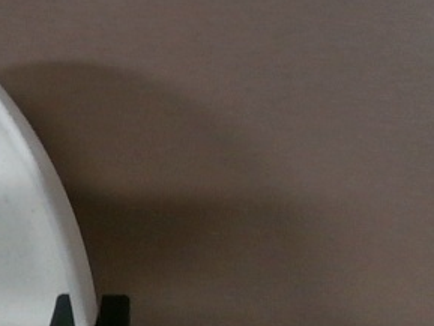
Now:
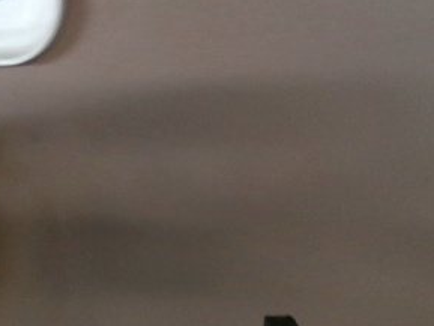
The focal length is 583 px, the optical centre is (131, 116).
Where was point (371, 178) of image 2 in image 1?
out of view
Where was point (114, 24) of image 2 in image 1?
out of view
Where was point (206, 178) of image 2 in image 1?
out of view
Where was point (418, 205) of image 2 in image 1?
out of view
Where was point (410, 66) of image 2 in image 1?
out of view
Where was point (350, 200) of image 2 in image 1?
out of view
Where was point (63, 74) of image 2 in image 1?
out of view
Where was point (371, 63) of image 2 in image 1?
out of view
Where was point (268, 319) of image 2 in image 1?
on the gripper
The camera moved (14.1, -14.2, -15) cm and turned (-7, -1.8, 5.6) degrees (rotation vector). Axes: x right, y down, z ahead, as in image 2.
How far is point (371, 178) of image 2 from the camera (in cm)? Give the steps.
Match in image 1: out of view, so can't triangulate
Estimated depth ~ 25.6 cm
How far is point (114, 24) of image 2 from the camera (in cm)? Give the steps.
Match in image 1: out of view, so can't triangulate
Estimated depth ~ 29.3 cm
